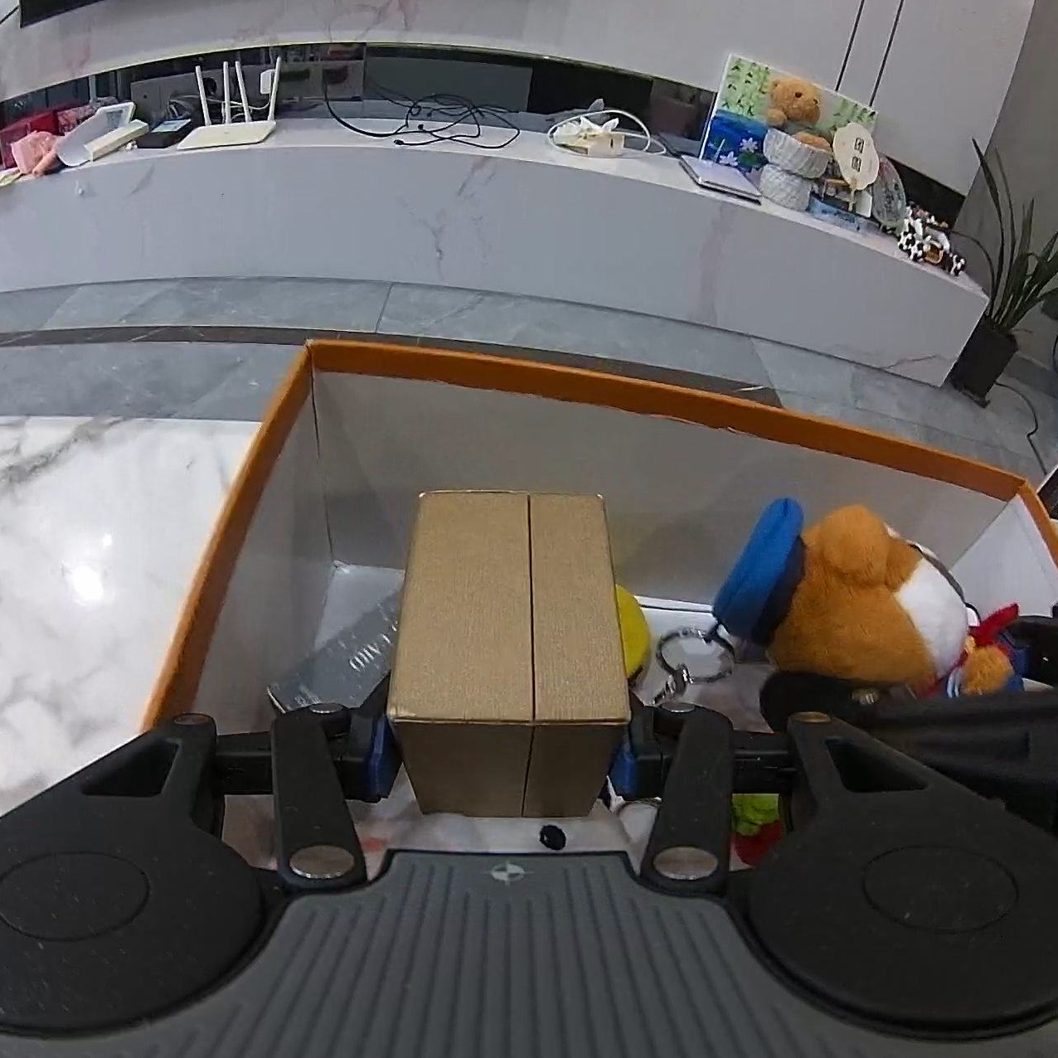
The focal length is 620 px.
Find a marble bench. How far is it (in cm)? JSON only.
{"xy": [6, 562], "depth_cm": 23.5}
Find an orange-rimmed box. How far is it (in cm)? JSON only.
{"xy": [586, 392], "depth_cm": 18.6}
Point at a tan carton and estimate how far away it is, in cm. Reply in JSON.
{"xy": [509, 637], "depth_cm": 10.2}
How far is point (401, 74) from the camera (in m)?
1.068
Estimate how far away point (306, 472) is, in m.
0.190
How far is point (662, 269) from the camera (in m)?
1.142
